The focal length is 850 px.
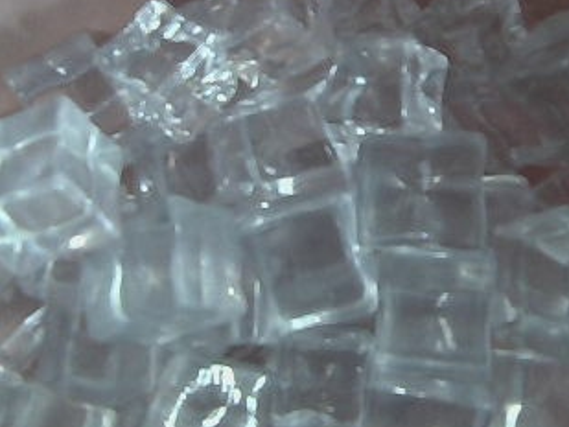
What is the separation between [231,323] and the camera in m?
0.167

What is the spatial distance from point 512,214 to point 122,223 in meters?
0.076

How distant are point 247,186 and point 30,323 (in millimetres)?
56

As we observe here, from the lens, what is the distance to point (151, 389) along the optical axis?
17.7 cm

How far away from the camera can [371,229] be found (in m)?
0.164

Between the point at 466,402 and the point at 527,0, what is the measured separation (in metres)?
0.080

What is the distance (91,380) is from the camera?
18.0cm

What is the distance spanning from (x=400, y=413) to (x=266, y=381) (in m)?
0.027

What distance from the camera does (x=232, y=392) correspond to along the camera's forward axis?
17.4 cm

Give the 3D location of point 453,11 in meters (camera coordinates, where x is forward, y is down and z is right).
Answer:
(0.170, -0.041, 0.035)

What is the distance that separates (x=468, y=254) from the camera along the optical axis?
0.164 m

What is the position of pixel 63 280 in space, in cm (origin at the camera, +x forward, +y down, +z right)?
(16.8, 1.2, -4.2)

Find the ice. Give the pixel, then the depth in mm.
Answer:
(313, 260), 164 mm

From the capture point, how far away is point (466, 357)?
0.166 meters

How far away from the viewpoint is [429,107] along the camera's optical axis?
0.165 m
